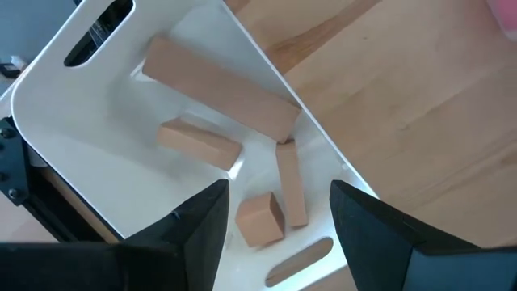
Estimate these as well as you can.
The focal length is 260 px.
For reaching the block seen at (216,87), does the plain cube seen at (259,219) go up or down in the picture? up
With fingers that open to 2 centimeters, is the plain cube seen at (259,219) too wide for the gripper to close around it? yes
Is the 5 centimeters opening of the gripper wide enough for the block seen at (216,87)? yes
